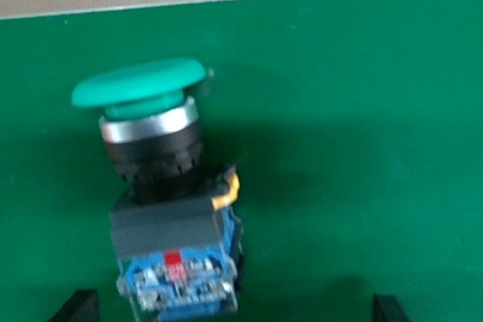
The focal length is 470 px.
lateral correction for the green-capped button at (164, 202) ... Left.
